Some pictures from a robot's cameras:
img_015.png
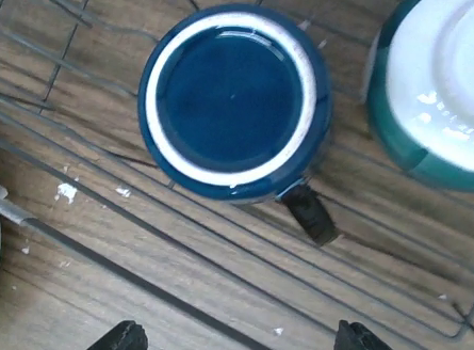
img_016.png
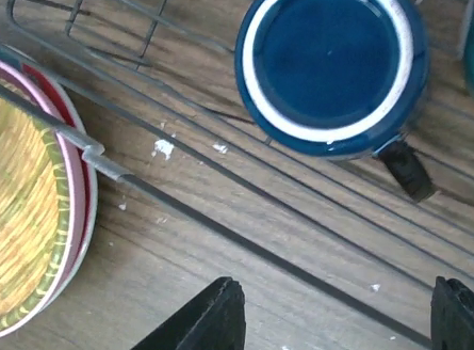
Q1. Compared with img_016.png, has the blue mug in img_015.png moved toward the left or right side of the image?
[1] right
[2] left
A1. [2] left

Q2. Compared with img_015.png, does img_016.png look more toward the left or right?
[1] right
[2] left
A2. [2] left

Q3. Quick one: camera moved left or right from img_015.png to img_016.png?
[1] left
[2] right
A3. [1] left

